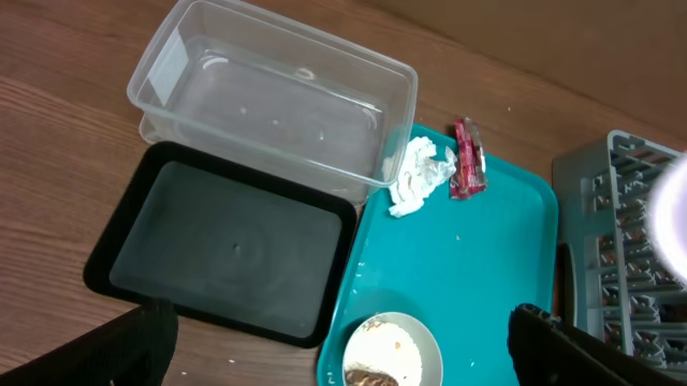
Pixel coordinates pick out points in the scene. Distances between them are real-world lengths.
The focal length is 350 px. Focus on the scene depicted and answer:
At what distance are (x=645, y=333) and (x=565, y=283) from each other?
0.137 metres

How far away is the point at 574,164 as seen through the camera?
1.847ft

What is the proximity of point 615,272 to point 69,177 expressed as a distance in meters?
0.697

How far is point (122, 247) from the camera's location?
0.405 m

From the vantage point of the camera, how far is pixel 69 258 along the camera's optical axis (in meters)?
0.388

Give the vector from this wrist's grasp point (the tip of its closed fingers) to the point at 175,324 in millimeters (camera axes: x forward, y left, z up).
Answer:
(0, 46, -2)

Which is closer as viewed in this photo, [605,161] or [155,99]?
[155,99]

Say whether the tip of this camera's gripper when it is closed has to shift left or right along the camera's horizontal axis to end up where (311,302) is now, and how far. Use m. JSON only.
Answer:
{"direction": "left", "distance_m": 0.040}

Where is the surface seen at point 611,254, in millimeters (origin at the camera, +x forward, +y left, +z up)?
(464, -359, -81)

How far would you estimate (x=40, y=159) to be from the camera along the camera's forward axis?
1.356 ft

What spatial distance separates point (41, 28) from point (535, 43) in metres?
0.757

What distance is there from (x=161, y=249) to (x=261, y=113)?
225 millimetres

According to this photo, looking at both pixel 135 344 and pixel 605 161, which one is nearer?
pixel 135 344

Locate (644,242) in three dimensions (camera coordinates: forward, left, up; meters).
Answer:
(0.550, -0.478, -0.078)

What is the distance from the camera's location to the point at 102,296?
0.384 metres

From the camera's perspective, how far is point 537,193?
1.881 feet

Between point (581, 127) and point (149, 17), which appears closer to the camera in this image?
point (149, 17)

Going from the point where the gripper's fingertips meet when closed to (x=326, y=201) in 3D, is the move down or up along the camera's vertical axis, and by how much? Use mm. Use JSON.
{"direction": "up", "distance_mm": 25}

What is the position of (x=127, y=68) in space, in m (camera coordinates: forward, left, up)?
(0.475, 0.299, 0.173)

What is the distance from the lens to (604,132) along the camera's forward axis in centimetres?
66.8

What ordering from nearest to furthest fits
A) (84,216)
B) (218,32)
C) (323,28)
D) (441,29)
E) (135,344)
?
(135,344) → (84,216) → (218,32) → (323,28) → (441,29)

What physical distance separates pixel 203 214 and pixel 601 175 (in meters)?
0.565

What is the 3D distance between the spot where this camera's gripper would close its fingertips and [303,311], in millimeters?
356

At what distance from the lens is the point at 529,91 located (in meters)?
0.653

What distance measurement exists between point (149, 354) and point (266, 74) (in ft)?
1.628

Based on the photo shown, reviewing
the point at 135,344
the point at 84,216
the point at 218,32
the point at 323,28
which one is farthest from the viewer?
the point at 323,28

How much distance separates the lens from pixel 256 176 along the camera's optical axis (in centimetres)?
45.4
